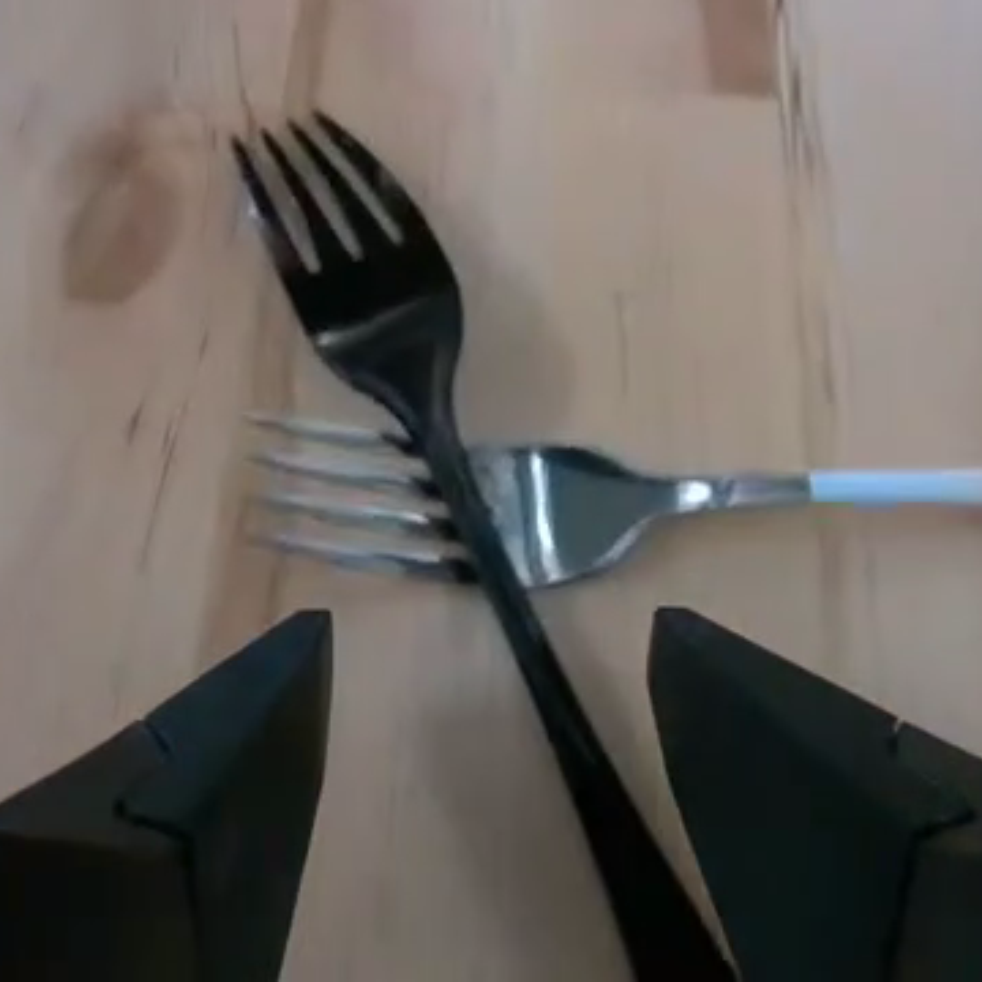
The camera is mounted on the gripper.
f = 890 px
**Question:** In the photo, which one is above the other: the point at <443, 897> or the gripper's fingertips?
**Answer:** the gripper's fingertips

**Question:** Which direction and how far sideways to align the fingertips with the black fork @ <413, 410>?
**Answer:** 1.2 cm left

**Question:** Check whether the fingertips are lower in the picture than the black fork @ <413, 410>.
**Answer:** yes

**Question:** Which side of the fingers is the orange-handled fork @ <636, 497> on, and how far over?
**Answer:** 2.1 cm right

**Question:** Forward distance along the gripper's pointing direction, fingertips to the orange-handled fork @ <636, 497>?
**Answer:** 2.4 cm

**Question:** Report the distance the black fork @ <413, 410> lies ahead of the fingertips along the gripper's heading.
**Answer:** 3.1 cm

